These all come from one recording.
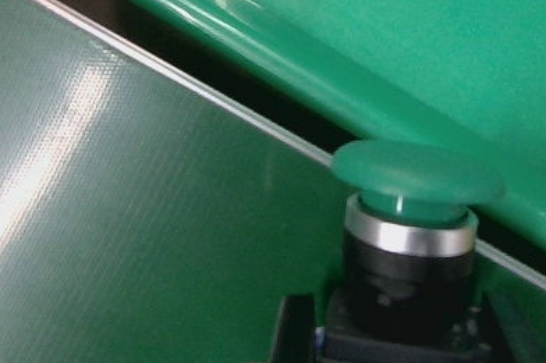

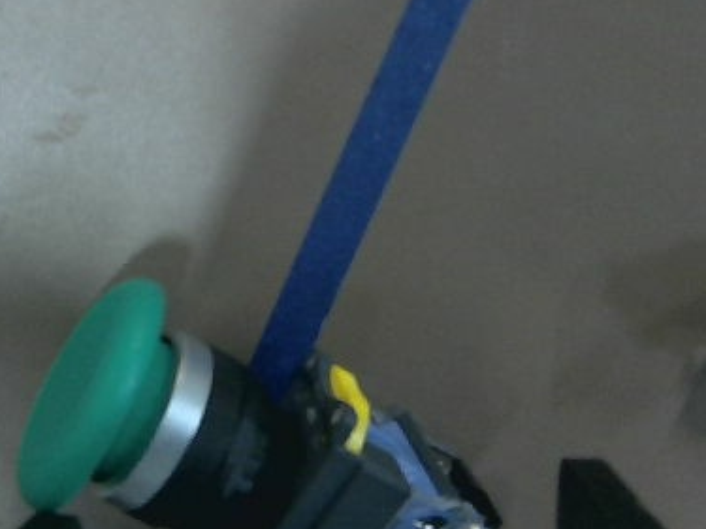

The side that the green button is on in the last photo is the left.
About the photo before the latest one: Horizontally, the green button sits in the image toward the right.
